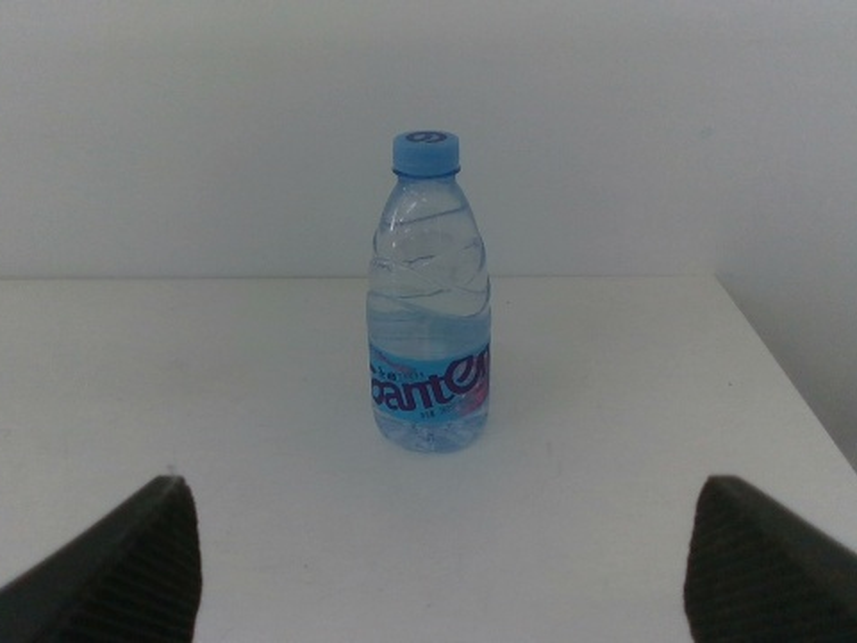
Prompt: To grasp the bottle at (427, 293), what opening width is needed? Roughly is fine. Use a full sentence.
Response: To grasp the bottle at (427, 293), the gripper must open about 6 cm.

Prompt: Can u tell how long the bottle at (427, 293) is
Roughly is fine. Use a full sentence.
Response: Tip to tip, the bottle at (427, 293) measures about 17 cm.

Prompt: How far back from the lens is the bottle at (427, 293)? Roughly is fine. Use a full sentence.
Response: From the look of it, the bottle at (427, 293) is 40 cm from the camera.

